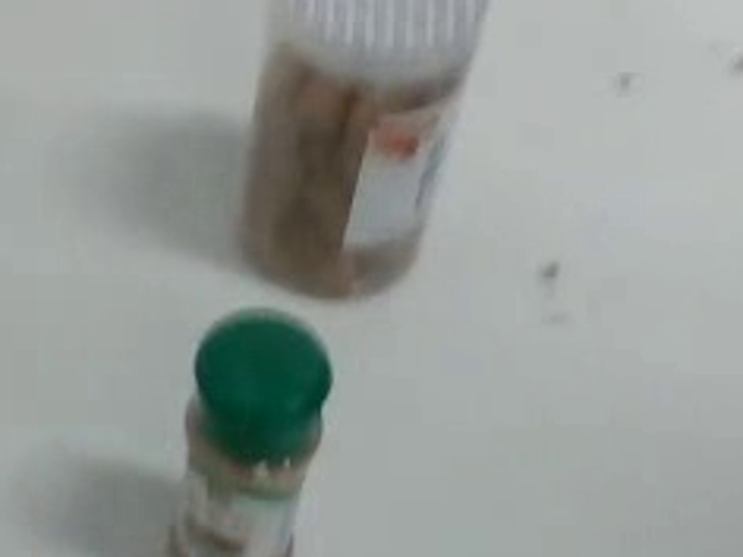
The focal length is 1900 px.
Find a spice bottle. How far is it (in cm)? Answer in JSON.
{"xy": [259, 363], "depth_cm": 49.4}
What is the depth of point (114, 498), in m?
0.589
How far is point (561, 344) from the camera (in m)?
0.631
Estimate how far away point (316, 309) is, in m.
0.635
